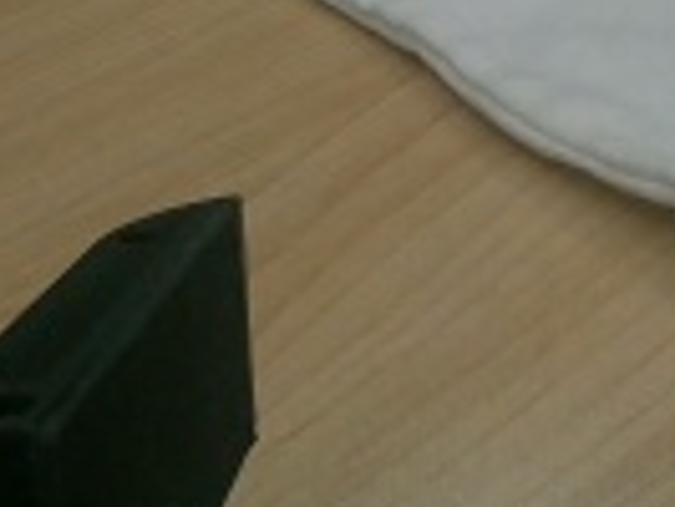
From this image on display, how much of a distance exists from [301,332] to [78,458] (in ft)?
0.311

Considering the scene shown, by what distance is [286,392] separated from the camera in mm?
159

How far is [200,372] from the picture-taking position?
92 mm

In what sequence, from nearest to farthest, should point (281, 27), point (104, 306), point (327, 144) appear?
1. point (104, 306)
2. point (327, 144)
3. point (281, 27)

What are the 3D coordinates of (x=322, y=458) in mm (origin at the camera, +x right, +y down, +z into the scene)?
(-1, 27, 150)

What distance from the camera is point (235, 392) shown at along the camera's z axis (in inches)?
3.95

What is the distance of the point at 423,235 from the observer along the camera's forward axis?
17.0 centimetres

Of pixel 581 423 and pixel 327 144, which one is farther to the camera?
pixel 327 144

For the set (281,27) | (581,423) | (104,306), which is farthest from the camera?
(281,27)

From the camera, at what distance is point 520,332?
152 millimetres

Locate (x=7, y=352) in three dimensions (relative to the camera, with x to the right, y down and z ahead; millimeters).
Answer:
(-21, 6, 77)

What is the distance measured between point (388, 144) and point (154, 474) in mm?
111

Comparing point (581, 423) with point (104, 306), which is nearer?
point (104, 306)

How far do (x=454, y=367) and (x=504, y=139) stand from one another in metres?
0.045

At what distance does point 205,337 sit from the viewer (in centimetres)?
9.3

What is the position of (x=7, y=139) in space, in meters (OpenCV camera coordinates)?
(-0.062, -0.022, 0.223)

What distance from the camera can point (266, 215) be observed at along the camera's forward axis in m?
0.185

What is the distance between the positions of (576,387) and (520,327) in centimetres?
1.3

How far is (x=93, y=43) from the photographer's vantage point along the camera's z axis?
0.238 m

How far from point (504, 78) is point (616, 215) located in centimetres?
3.4

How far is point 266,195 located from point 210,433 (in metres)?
0.097

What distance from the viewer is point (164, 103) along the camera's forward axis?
21.5cm
